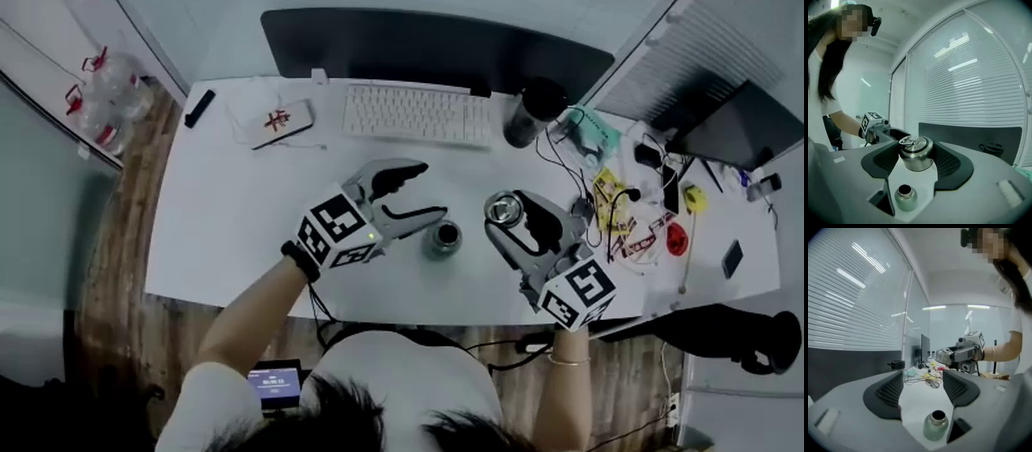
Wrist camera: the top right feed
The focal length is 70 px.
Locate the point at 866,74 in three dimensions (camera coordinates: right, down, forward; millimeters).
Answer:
(-1457, -1033, 1333)

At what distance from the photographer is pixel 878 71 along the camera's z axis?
1.518 metres

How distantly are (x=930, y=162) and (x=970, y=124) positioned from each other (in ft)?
1.375

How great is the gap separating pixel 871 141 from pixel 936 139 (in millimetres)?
467

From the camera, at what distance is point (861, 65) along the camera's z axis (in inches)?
47.87

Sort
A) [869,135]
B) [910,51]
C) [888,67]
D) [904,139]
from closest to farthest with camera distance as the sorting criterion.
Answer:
[904,139] < [869,135] < [910,51] < [888,67]

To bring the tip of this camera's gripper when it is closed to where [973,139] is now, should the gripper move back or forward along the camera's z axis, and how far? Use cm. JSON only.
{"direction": "forward", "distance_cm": 21.3}

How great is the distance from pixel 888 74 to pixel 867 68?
25.61 inches

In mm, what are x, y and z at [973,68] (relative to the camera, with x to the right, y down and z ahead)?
(377, -296, 337)

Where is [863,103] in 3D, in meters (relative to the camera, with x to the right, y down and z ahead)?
(-1.418, -0.204, 1.339)

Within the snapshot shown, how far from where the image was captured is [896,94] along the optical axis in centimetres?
168.0

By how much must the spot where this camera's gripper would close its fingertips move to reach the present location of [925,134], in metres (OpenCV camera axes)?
(0.068, 0.170, 0.499)

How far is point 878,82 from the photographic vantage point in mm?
1531

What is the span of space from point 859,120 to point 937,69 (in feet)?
6.288

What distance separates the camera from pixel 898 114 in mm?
1821

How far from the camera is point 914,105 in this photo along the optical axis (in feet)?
2.677

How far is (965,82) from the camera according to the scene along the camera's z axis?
39.2 cm

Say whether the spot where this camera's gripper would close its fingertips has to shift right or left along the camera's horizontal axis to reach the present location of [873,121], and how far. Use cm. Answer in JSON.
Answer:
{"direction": "left", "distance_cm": 14.9}

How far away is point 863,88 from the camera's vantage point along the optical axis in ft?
4.302

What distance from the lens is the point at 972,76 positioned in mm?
351

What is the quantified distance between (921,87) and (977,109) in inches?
22.64

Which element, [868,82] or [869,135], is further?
[868,82]

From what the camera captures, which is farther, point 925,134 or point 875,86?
point 875,86

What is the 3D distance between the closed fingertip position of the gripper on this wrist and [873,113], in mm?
225

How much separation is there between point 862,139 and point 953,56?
231.4cm

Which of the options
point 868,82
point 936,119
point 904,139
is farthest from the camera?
point 868,82

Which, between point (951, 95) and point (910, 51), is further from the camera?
point (910, 51)
